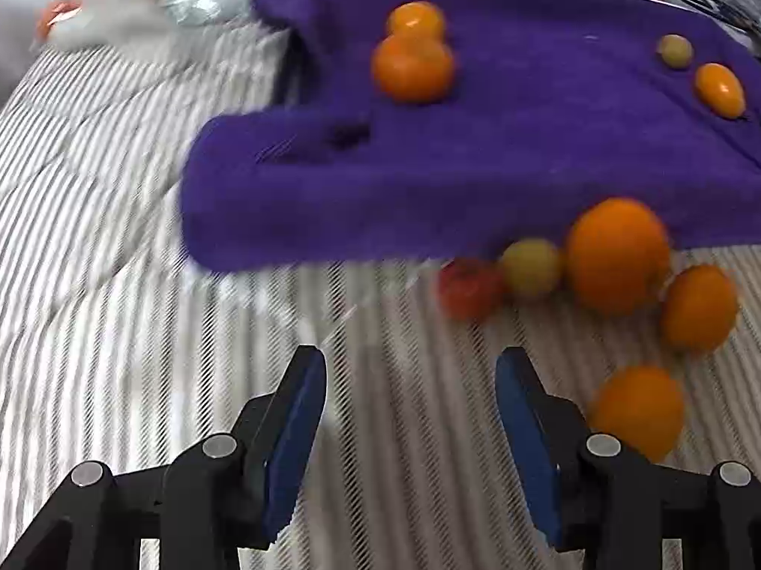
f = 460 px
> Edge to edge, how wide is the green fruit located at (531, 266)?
That'd be about 2.1 centimetres.
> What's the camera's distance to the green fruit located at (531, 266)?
Somewhere near 15.4 centimetres.
